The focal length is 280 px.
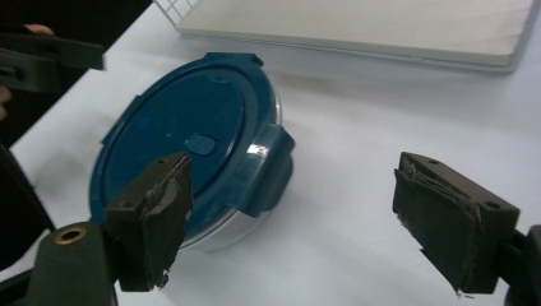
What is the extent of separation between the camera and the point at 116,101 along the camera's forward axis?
389 mm

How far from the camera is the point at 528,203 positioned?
0.474ft

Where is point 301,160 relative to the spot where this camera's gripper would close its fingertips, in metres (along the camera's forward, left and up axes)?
(0.103, -0.016, 0.001)

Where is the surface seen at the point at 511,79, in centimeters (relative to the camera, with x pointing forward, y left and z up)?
(17.8, -15.6, 4.7)

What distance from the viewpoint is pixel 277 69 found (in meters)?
0.277

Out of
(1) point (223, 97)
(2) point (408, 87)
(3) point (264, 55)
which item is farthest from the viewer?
(3) point (264, 55)

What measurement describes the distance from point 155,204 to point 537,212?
0.182 meters

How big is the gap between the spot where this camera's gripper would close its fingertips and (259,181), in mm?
37

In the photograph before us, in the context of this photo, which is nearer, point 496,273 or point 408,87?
point 496,273

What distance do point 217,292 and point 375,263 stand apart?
107 mm

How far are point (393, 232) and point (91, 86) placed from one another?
1.610ft

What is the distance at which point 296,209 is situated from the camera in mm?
197

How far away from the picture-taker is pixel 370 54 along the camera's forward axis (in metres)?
0.233

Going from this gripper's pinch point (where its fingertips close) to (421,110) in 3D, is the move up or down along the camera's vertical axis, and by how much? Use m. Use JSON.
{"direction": "up", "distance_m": 0.036}

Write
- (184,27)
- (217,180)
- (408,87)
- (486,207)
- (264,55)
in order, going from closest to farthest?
(486,207) → (217,180) → (408,87) → (264,55) → (184,27)

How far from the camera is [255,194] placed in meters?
0.144

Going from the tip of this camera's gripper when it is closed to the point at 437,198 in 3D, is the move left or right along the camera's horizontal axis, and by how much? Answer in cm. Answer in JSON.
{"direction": "right", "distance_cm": 3.7}

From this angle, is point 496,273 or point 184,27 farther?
point 184,27

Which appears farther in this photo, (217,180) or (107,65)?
(107,65)

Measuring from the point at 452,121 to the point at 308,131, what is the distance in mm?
99

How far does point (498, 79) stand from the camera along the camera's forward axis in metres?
0.182

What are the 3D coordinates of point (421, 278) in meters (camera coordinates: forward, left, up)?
(0.148, -0.082, -0.068)

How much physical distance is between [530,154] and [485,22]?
99 millimetres

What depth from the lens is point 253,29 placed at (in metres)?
0.310

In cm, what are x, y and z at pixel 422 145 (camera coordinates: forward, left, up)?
(18.1, -10.0, 0.4)

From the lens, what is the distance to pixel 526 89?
0.564ft

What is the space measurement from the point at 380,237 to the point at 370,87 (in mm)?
118
